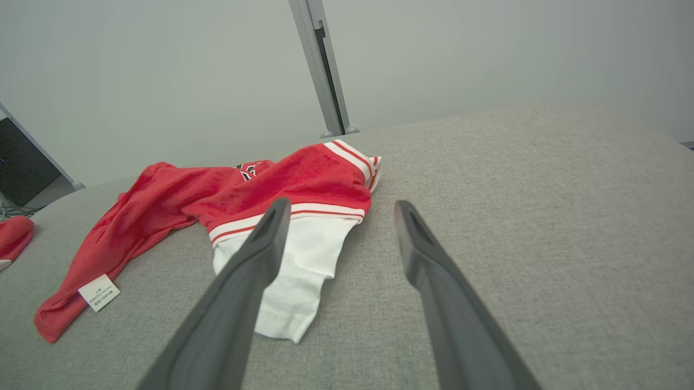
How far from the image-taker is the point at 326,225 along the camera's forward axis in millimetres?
219

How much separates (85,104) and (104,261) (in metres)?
0.776

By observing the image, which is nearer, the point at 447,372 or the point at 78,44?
the point at 447,372

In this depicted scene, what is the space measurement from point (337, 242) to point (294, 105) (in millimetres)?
574

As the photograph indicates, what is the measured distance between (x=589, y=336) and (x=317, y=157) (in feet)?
0.778

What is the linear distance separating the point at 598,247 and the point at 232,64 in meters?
0.742

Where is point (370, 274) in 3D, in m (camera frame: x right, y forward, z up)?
(0.019, 0.209, -0.064)

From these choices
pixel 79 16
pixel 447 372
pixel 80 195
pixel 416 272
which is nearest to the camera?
pixel 447 372

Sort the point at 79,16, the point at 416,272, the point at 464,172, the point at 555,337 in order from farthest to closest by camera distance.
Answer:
the point at 79,16
the point at 464,172
the point at 555,337
the point at 416,272

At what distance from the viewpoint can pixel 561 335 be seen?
0.153m

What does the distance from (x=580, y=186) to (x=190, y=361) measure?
30.7cm

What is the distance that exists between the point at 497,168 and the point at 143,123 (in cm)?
91.5

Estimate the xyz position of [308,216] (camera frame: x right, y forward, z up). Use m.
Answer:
(-0.032, 0.229, -0.021)

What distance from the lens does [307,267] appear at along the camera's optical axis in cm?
19.9

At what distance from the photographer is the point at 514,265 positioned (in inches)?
7.51

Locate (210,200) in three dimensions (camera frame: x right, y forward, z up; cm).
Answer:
(-14.5, 28.3, -0.8)

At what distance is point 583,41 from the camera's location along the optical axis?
0.540 m

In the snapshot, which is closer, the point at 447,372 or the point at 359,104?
the point at 447,372

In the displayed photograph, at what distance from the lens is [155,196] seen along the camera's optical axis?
0.283 metres

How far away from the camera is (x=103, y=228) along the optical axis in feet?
0.934

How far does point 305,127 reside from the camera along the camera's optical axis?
730 millimetres

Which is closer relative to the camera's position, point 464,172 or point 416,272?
point 416,272

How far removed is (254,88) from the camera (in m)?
0.675
